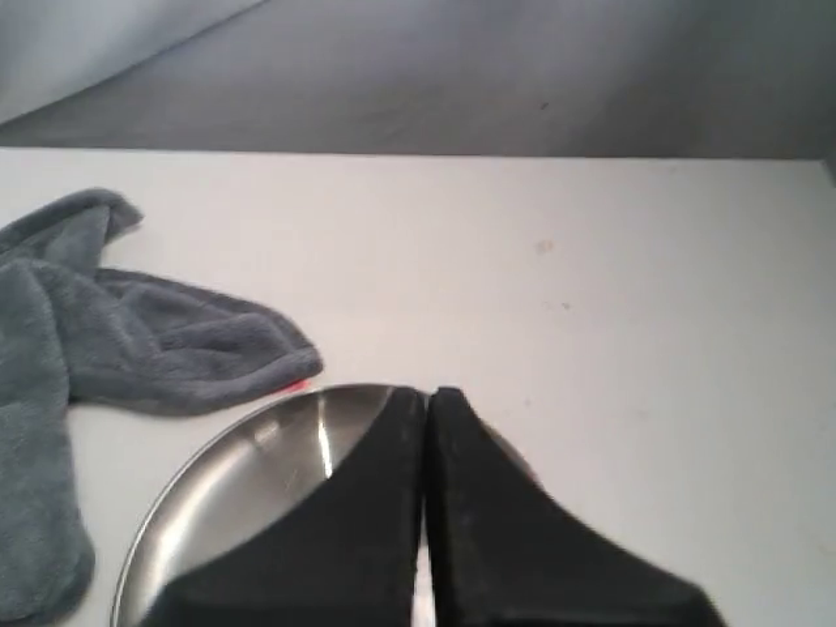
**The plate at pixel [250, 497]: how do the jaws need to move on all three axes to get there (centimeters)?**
10.7 cm left, 20.1 cm down, 24.6 cm forward

